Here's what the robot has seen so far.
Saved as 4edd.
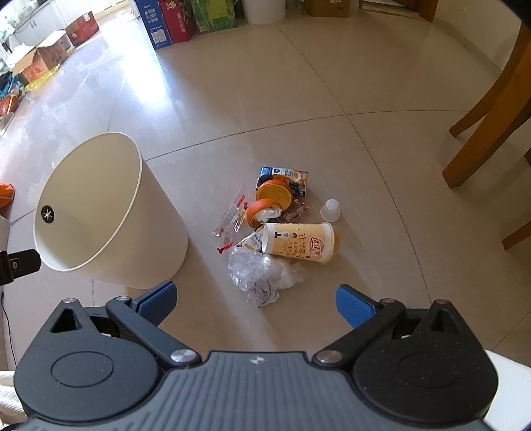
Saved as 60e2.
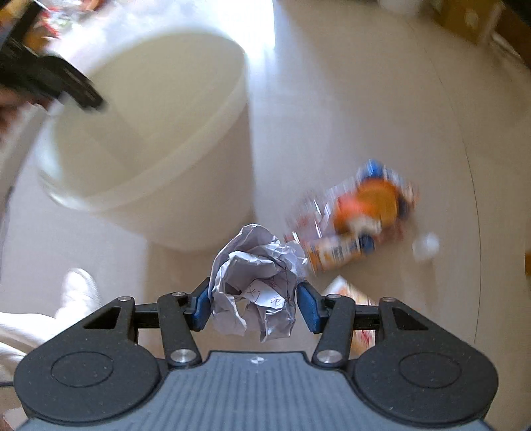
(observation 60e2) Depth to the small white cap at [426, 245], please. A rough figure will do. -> about 0.35 meters
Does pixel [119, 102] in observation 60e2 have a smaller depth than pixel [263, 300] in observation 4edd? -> yes
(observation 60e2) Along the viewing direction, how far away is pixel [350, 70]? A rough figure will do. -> about 0.54 meters
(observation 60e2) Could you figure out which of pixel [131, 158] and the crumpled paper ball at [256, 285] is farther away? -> pixel [131, 158]
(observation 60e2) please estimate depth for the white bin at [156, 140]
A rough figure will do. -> about 0.38 meters
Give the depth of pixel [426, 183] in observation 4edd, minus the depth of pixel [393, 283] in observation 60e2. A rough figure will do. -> 0.17 meters
